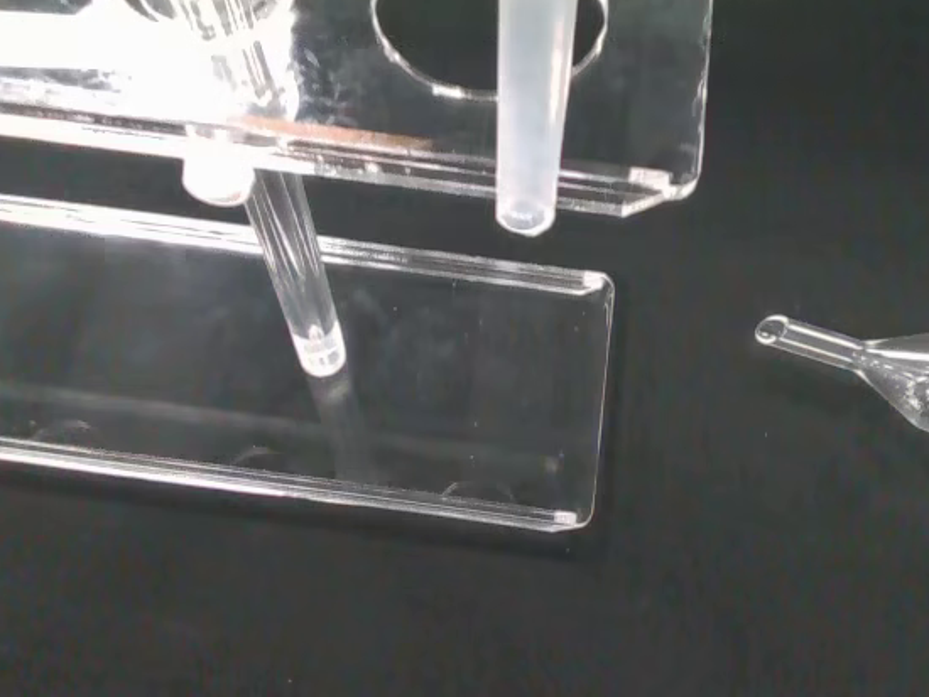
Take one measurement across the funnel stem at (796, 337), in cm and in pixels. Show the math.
Real size: about 3.6 cm
Edges: (759, 325), (860, 358)
Size in the image = sqrt((860 - 759)^2 + (358 - 325)^2) = 106 px
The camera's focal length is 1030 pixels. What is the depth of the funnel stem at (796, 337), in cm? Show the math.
Depth = focal length * real size / size in the image = 1030 * 3.6 / 106 = 35.0 cm
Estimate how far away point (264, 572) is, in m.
0.331
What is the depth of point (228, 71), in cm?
19.0
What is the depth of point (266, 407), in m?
0.354
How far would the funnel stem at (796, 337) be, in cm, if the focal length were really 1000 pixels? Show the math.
Depth = focal length * real size / size in the image = 1000 * 3.6 / 106 = 34.0 cm
